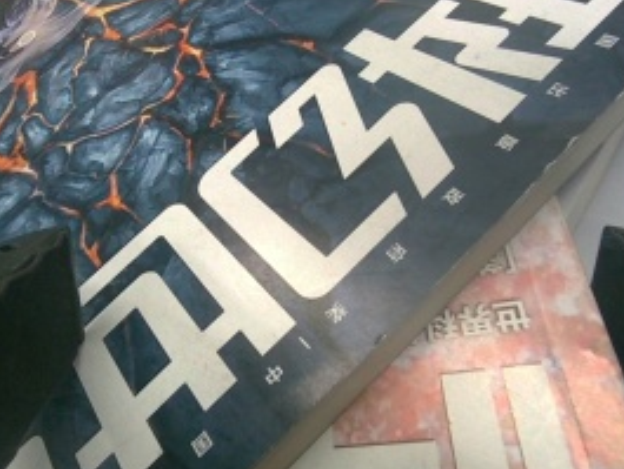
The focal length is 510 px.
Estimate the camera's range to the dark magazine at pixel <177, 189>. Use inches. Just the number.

4.1

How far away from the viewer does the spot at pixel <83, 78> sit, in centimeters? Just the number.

13.8

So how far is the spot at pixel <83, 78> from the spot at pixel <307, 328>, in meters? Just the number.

0.103

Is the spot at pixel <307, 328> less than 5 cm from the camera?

Nope

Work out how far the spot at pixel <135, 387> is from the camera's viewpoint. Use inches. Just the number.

3.3

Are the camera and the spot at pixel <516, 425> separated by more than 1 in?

Yep

